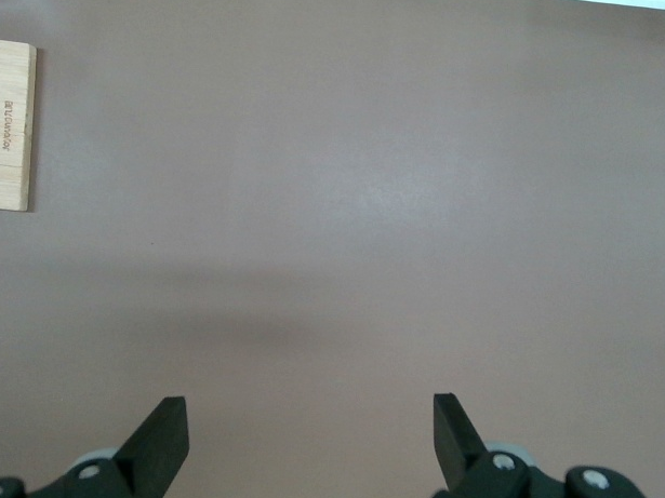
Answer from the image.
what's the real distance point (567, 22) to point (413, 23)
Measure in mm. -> 235
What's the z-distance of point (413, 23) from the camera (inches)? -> 24.3
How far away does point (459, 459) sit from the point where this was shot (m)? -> 0.116
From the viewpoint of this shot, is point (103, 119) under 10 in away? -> No
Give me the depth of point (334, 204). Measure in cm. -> 63.2
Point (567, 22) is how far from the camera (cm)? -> 62.0
